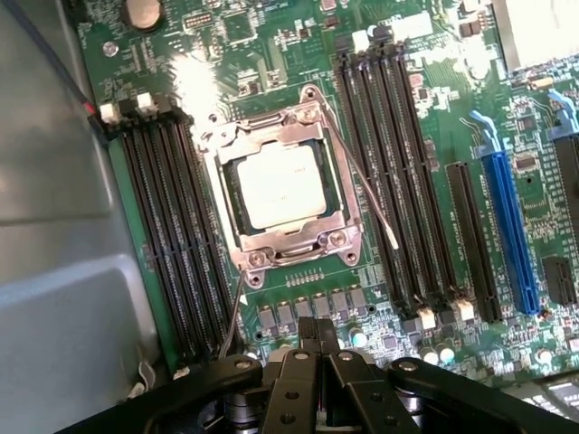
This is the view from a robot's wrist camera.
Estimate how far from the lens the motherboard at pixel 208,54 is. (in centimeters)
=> ~19.7 cm
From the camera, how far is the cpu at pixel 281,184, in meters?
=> ~0.192 m
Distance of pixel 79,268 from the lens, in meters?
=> ~0.156 m
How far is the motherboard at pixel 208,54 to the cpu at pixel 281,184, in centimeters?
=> ~8.4 cm
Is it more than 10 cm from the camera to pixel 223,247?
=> Yes
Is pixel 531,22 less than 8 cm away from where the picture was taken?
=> No
